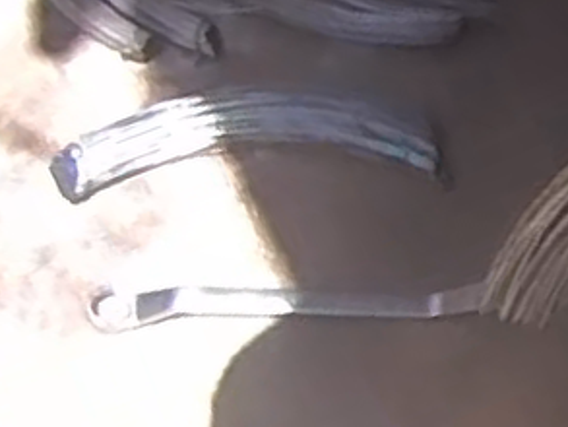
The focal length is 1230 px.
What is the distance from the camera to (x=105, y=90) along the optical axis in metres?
0.825

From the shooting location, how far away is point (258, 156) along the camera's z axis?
2.534ft

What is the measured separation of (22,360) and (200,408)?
11.0 cm

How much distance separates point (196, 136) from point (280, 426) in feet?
0.639

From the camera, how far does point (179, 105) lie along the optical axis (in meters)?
0.769

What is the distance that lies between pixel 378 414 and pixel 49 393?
0.186m

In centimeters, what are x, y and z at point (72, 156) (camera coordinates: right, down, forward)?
(-12.8, -3.5, 75.4)

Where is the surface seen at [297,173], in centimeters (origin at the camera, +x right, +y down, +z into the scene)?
(0.9, -2.5, 76.7)

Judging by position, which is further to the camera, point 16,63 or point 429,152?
point 16,63

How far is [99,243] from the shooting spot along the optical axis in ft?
2.480

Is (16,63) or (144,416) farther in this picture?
(16,63)

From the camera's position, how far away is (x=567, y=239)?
46.7 cm

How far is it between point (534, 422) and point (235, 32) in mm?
325

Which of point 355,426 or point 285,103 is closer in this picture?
point 355,426

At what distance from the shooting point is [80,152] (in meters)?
0.753

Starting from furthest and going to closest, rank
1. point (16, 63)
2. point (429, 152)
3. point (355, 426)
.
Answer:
point (16, 63) > point (429, 152) > point (355, 426)

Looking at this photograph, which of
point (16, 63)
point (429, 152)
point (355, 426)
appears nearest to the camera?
point (355, 426)

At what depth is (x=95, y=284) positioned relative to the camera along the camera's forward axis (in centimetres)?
74.0

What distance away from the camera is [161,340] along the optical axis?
2.336ft

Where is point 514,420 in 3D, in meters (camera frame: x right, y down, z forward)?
(0.126, 0.113, 0.671)

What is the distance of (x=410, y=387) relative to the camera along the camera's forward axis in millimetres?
685

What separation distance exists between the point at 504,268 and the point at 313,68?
0.349 m

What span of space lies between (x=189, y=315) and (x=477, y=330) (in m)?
0.166
